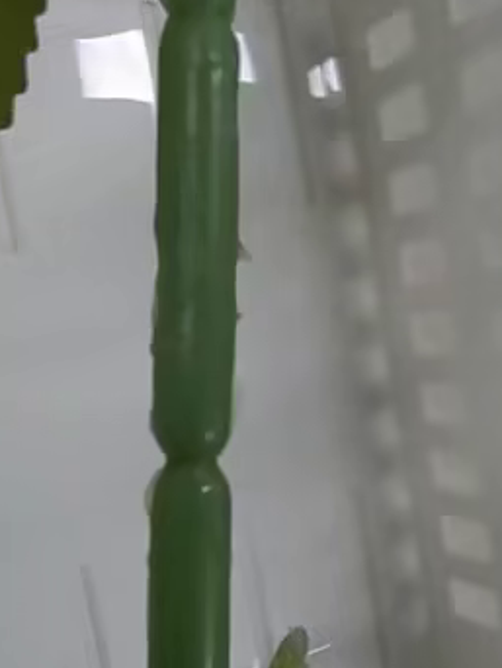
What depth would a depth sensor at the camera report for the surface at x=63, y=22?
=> 24.9 cm.
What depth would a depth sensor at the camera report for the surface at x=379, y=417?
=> 29.6 cm.
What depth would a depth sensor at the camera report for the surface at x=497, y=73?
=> 23.9 cm.
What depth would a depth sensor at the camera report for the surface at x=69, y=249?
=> 25.0 cm.
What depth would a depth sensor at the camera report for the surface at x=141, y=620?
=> 25.6 cm.
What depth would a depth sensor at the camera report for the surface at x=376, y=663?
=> 29.3 cm.
